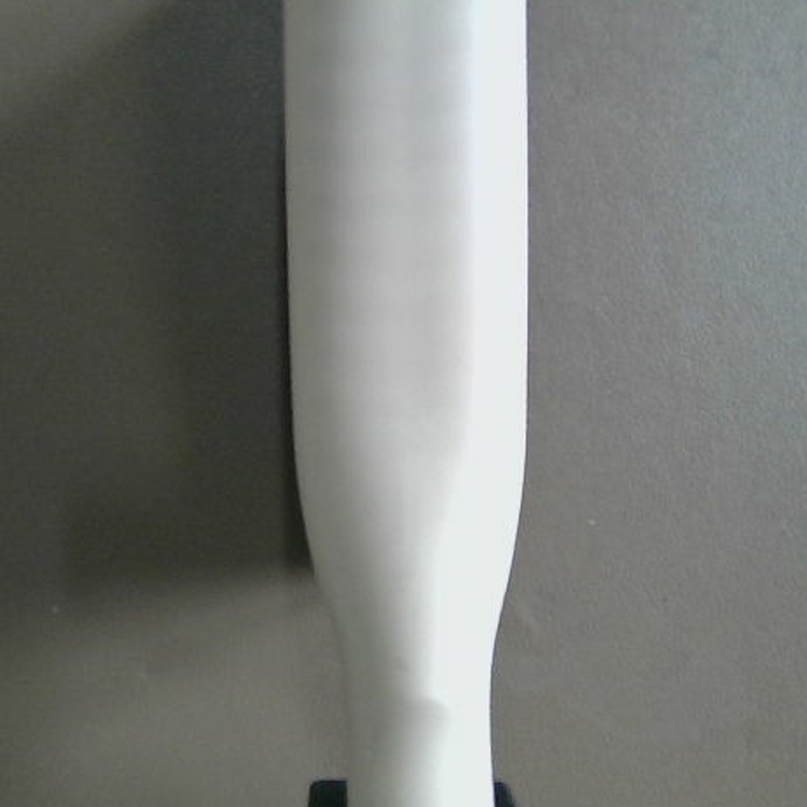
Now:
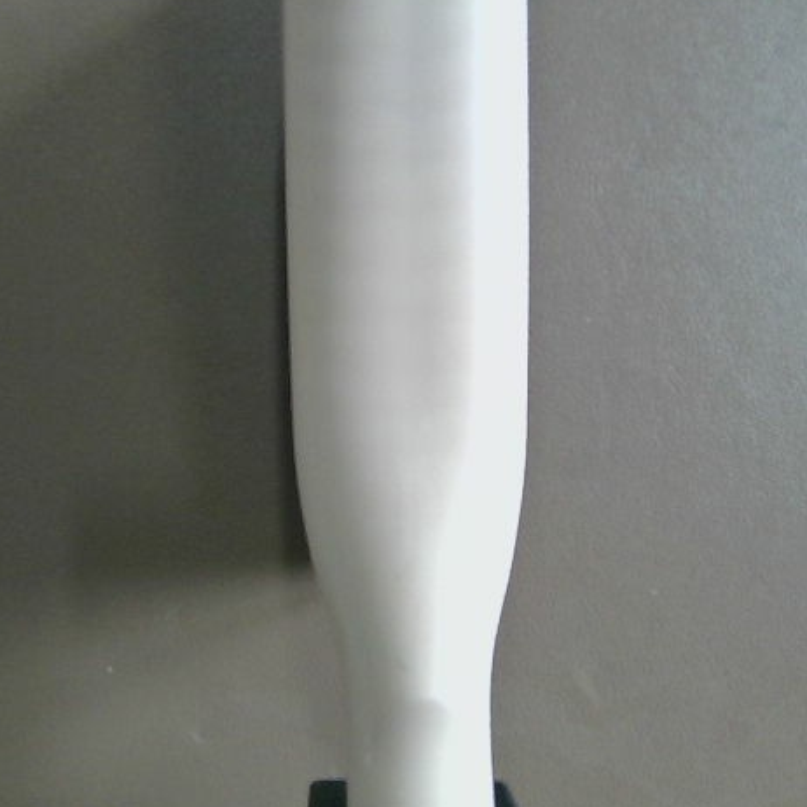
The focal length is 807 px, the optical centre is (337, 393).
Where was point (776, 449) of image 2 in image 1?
[711, 379]
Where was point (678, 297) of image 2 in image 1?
[613, 230]
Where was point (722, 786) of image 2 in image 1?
[661, 712]
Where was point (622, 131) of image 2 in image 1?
[556, 64]
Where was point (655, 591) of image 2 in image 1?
[594, 521]
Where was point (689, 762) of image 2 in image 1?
[629, 689]
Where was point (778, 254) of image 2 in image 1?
[711, 184]
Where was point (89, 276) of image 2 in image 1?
[25, 217]
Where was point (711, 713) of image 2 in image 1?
[650, 641]
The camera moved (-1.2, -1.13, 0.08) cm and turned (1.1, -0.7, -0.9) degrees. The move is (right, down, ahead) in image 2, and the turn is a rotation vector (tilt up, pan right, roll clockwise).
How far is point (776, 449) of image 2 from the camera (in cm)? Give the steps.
Match in image 1: (711, 379)
Lens distortion: small
With the camera's turn undone = (711, 379) rotated by (-1.1, 0.7, 0.9) degrees = (723, 400)
Parallax in x = 723 - 776 = -53 px
Pixels from centre = 723 - 337 = 386 px
Depth = (focal length · move right - pixels from centre · move ahead) / parallax = (807 · (-1.2) - 386 · 0.08) / (-53) = (-968.4 - 30.88) / (-53) = -999.28 / (-53) = 18.9 cm
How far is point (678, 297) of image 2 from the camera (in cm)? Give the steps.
Match in image 1: (613, 230)
Lens distortion: small
With the camera's turn undone = (613, 230) rotated by (-1.1, 0.7, 0.9) degrees = (625, 250)
Parallax in x = 625 - 678 = -53 px
Pixels from centre = 625 - 337 = 288 px
Depth = (focal length · move right - pixels from centre · move ahead) / parallax = (807 · (-1.2) - 288 · 0.08) / (-53) = (-968.4 - 23.04) / (-53) = -991.44 / (-53) = 18.7 cm
